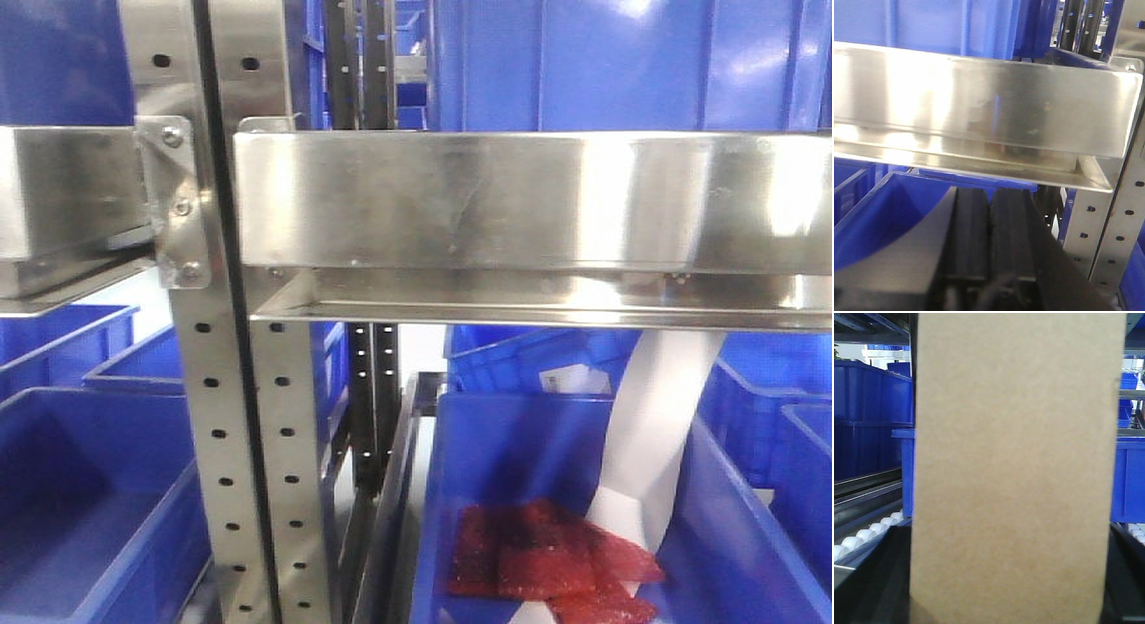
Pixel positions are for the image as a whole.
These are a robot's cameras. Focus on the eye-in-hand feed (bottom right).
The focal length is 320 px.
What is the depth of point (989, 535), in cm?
8.0
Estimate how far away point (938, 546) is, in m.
0.082
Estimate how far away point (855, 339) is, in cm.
119.2
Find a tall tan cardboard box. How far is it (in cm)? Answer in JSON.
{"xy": [1015, 461], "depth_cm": 7.8}
